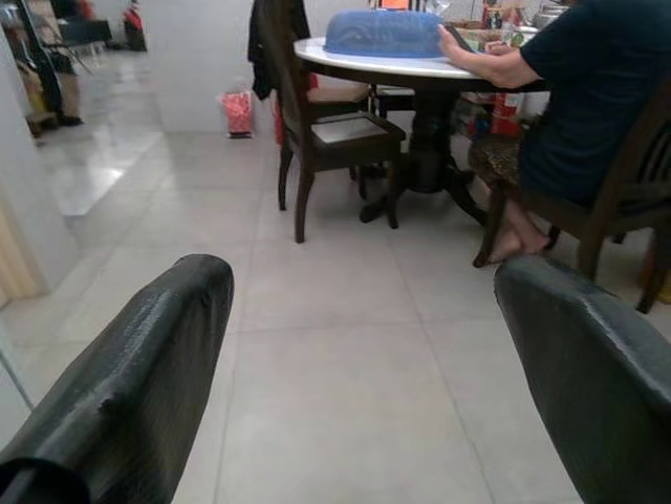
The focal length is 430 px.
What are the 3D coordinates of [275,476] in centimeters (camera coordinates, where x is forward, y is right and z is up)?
(89.5, -13.6, -47.3)

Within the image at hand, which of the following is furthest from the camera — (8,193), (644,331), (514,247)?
(514,247)

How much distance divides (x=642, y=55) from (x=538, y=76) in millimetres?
212

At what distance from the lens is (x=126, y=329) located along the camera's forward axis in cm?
6.8

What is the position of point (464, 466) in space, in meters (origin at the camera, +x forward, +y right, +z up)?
(0.920, 0.273, -0.465)

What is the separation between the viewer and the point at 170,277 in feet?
0.281

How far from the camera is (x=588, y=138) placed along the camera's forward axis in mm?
1038

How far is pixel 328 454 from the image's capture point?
0.932 meters

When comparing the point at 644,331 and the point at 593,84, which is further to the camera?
the point at 593,84

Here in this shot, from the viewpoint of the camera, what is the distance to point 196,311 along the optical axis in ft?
0.255

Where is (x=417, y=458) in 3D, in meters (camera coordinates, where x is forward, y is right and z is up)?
(0.931, 0.172, -0.452)

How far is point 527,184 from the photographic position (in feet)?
3.926

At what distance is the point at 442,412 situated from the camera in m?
1.019

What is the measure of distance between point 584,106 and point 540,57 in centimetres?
16.1

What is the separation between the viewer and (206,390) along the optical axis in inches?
3.44

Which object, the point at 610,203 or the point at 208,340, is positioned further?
the point at 610,203

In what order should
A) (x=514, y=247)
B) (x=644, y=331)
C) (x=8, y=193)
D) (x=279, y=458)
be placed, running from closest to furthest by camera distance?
(x=644, y=331) < (x=279, y=458) < (x=8, y=193) < (x=514, y=247)

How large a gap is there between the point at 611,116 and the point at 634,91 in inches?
2.45

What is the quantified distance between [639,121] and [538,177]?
257 mm

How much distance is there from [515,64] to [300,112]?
2.161ft

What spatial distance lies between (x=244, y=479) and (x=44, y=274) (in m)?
0.913

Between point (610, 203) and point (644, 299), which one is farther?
point (644, 299)

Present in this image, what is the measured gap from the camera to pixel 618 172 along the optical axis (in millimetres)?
1013
